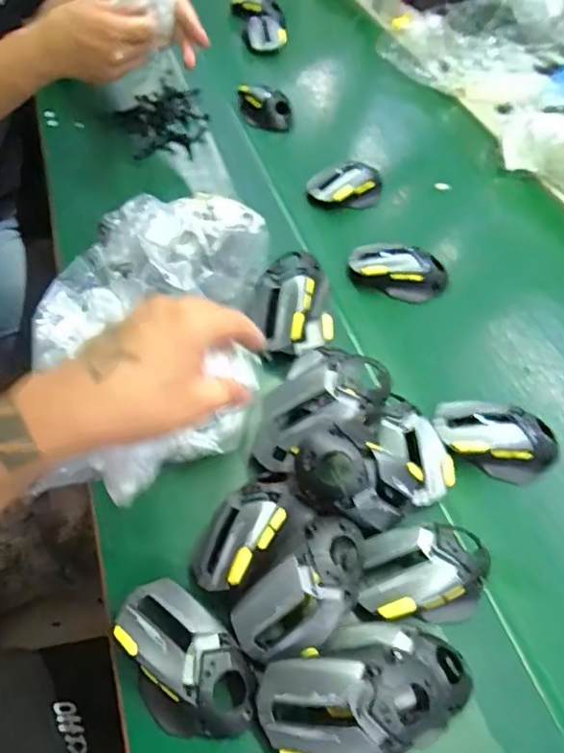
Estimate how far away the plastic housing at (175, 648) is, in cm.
42.2
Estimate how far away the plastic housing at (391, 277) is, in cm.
67.6
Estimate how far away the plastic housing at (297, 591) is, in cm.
42.1
